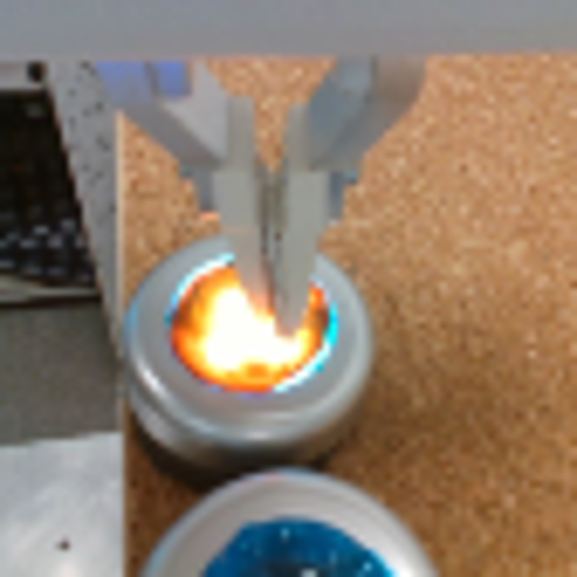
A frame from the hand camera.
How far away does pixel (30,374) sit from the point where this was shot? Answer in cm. Its depth is about 155.7cm.
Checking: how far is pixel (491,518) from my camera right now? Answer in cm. I'd say 19.9cm.
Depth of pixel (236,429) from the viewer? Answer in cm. The camera is 17.4cm from pixel (236,429).
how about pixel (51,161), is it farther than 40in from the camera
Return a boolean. true
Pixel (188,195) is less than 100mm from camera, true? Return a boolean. false
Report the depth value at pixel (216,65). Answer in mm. Estimated at 305mm.
